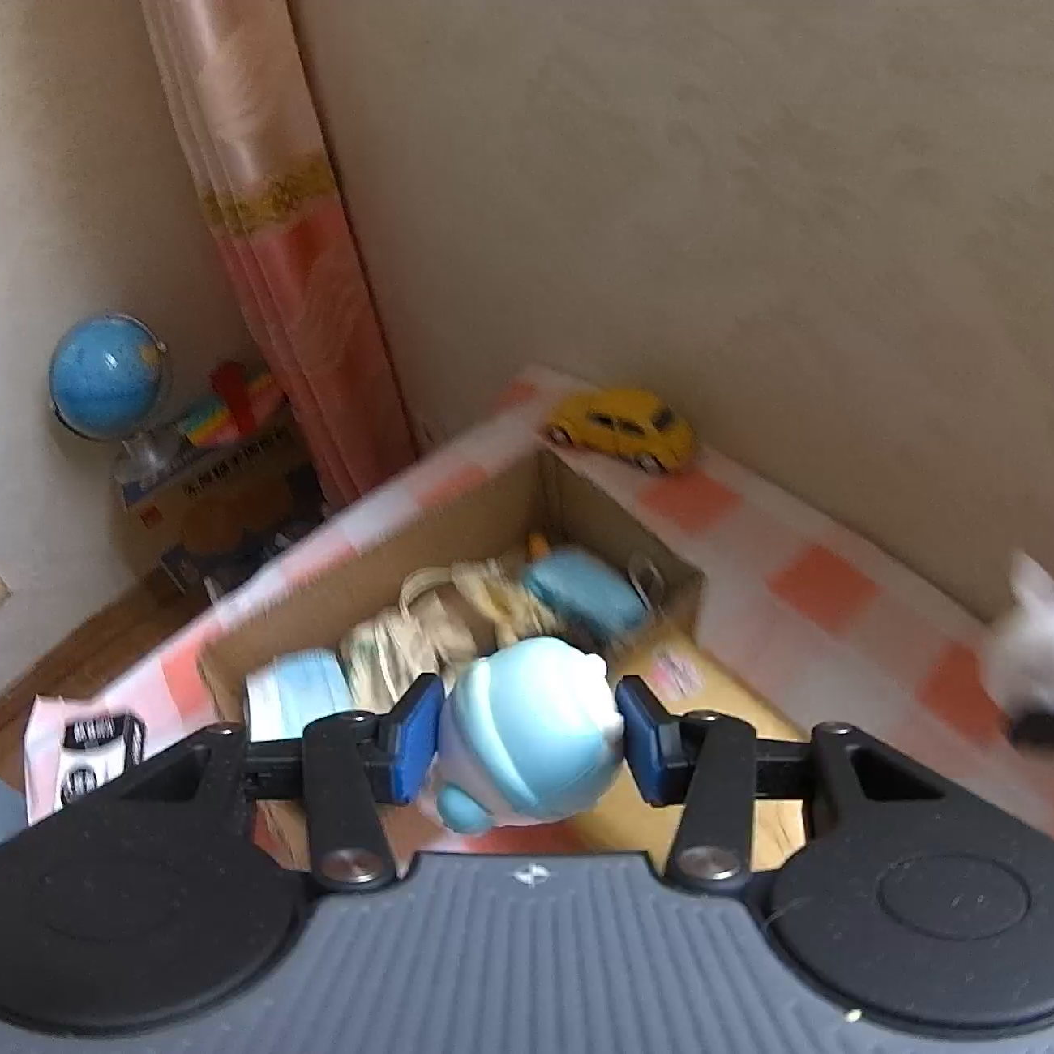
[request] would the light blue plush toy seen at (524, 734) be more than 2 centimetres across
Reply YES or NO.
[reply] YES
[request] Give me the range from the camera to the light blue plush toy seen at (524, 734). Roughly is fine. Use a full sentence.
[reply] The light blue plush toy seen at (524, 734) has a depth from the camera of 12 centimetres.
